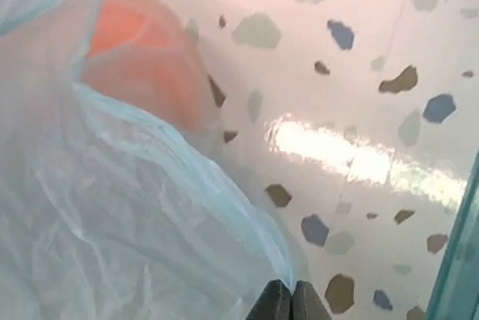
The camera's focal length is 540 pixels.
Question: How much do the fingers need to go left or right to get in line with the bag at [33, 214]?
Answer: 11.6 centimetres left

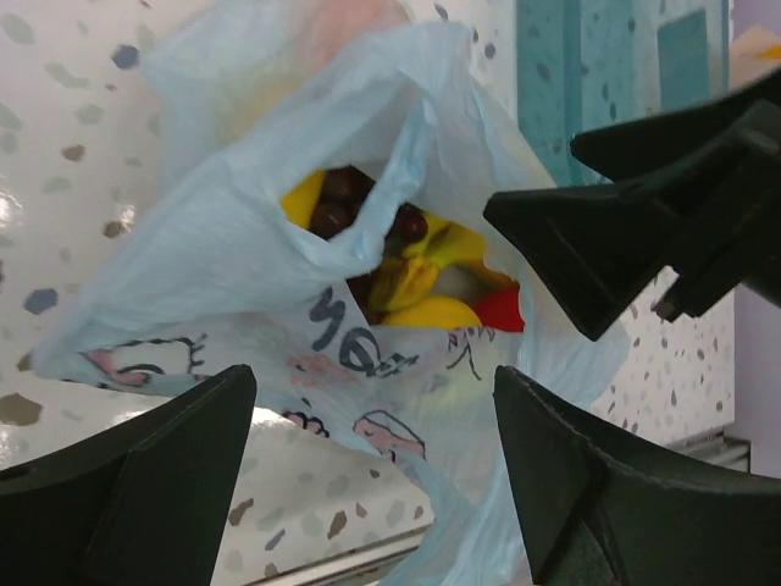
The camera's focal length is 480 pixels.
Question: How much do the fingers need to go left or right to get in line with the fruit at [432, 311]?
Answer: 3.1 centimetres right

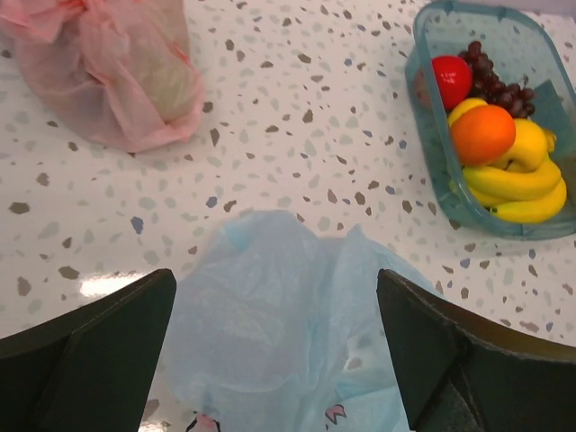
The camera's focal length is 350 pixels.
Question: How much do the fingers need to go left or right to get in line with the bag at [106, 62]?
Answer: 17.6 centimetres left

